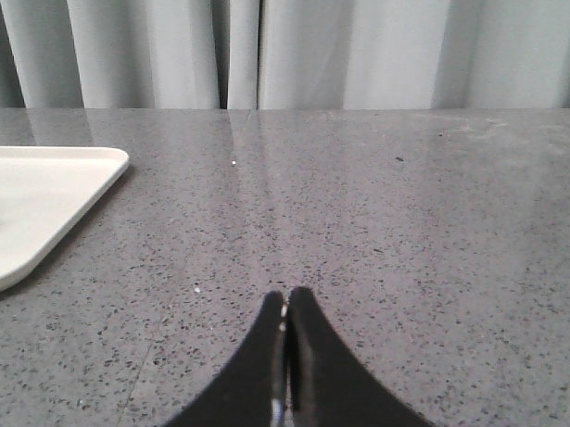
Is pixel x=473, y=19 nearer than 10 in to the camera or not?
No
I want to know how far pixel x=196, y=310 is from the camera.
About 24.8 cm.
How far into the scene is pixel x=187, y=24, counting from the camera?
That's 56.9 cm.
